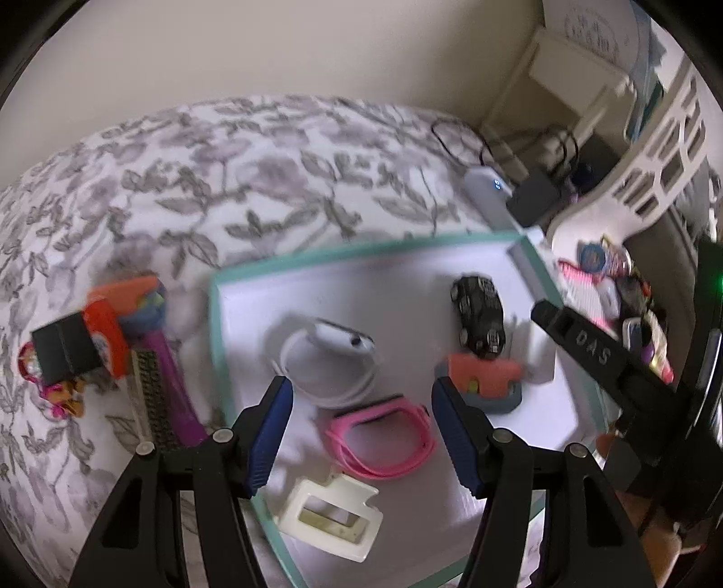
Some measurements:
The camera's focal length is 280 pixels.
The real-world distance between pixel (342, 372) and pixel (586, 324) is approximately 5.6 inches.
Pixel (262, 302) lies at roughly 7.1 inches from the camera.
Relative to the camera, pixel (586, 324) sits at a depth of 3.7 inches.
Seen from the camera, pixel (482, 169) lies at a depth of 11.0 inches.
Going straight from pixel (141, 176) to pixel (157, 137) covers 3.3 inches.
From the lens, pixel (157, 137) is about 9.0 inches away.
Taking depth into account, pixel (482, 169) and pixel (262, 302) are 11.3 inches apart.
The z-distance from the camera to pixel (141, 176) is 7.9 inches.
